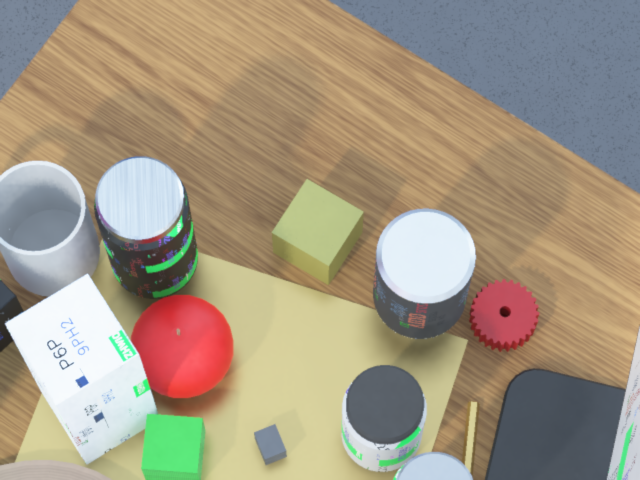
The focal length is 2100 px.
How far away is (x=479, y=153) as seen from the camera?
5.602ft

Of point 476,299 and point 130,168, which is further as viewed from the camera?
point 476,299

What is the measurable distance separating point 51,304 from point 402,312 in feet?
0.931

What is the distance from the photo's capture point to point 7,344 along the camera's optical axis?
1654 mm

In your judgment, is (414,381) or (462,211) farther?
(462,211)

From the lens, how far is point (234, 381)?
1.647m

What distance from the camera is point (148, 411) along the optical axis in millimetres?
1596

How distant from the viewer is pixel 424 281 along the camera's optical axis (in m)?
1.557

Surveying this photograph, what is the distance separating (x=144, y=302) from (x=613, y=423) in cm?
38.0

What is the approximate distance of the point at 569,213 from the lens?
1.692 metres

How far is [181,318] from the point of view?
62.52 inches

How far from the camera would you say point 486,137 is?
171.2cm

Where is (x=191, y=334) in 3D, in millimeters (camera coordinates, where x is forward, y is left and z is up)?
(1584, 97, -71)

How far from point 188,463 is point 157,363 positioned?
0.079 metres

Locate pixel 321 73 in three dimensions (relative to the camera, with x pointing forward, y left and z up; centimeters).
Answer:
(172.9, -0.1, 13.7)

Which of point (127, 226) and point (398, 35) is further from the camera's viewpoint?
point (398, 35)

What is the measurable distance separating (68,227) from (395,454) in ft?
1.083
